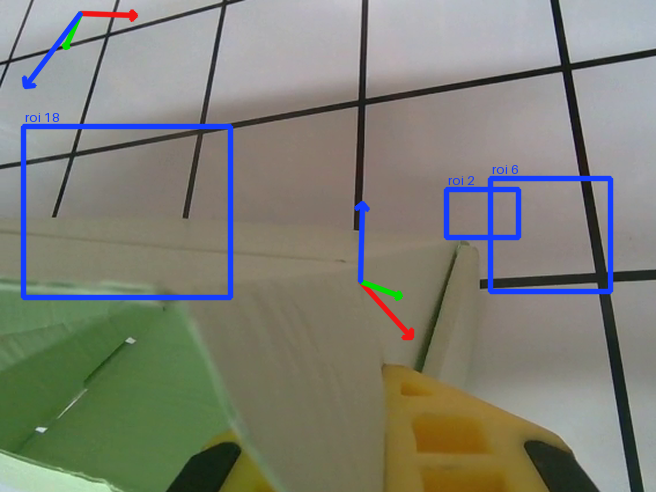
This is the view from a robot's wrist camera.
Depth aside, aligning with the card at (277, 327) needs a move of one centimetre left and four centimetres up.
